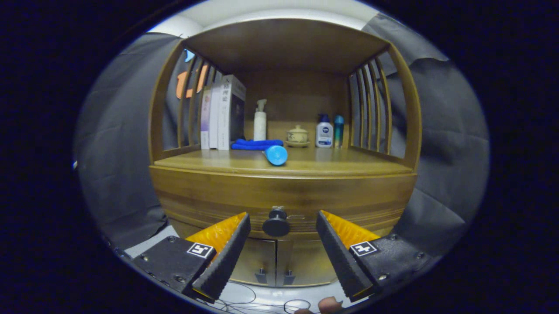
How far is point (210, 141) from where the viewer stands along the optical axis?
38.4 centimetres

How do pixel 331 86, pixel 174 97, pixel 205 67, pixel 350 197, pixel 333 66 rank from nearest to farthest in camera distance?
pixel 350 197 < pixel 205 67 < pixel 333 66 < pixel 331 86 < pixel 174 97

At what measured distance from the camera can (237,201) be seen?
0.19 meters

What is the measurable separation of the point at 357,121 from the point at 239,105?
1.412ft

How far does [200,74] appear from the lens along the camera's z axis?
29.2 centimetres

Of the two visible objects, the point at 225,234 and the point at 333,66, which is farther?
the point at 333,66

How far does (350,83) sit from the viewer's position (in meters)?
0.45

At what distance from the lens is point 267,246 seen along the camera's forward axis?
0.21 meters

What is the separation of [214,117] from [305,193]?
354 mm

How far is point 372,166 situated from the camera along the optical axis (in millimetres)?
214

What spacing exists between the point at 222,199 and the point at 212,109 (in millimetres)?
318

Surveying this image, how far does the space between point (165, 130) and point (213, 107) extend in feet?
2.60

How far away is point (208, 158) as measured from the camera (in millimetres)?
257

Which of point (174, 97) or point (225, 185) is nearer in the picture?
point (225, 185)

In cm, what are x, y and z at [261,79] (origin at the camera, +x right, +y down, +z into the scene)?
(-8.8, -36.7, 47.0)

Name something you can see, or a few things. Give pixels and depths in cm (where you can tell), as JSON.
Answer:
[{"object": "folded blue cloth", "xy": [255, 144], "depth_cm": 39.0}, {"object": "countertop", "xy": [332, 165], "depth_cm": 22.3}, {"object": "white pump bottle", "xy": [260, 121], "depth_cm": 46.5}, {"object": "round dark knob", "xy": [276, 225]}, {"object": "blue cylinder", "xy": [276, 155], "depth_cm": 21.1}, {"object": "small lidded pot", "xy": [298, 136], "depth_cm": 44.9}]

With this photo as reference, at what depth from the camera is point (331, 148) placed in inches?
18.99

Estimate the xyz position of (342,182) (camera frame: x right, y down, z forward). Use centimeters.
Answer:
(8.3, 3.9, 18.5)
